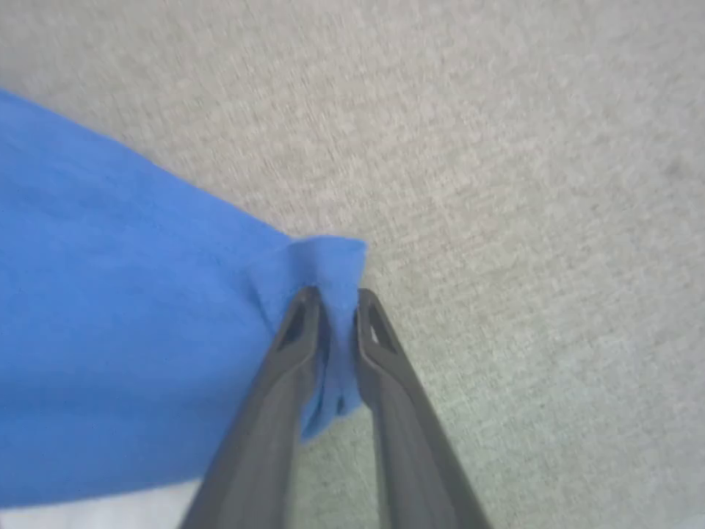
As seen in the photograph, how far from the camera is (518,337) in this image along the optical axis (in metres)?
0.116

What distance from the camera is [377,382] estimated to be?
0.239 ft

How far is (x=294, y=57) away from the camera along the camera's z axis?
11.5cm

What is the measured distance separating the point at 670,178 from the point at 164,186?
164 mm

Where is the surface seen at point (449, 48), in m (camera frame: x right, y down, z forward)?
(0.032, -0.071, 0.120)

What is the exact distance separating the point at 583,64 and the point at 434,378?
0.116 m

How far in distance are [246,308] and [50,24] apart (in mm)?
122

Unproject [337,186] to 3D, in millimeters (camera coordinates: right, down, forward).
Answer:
(-5, -24, 113)

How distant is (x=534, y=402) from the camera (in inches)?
4.65

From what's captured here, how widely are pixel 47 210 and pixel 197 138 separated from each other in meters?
0.054

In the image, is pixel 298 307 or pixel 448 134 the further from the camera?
pixel 448 134

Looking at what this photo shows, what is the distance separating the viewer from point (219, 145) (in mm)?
110

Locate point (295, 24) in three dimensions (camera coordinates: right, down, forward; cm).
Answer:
(-1.9, -8.0, 11.7)

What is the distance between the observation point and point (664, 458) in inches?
4.81

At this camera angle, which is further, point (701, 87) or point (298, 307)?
point (701, 87)

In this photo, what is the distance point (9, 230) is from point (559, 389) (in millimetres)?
184

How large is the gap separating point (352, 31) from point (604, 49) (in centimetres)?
8.7

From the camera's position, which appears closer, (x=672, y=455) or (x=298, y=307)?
(x=298, y=307)

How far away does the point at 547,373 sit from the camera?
0.387ft

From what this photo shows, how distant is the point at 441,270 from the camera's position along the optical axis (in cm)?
11.4

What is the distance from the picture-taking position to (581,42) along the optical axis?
4.99 inches
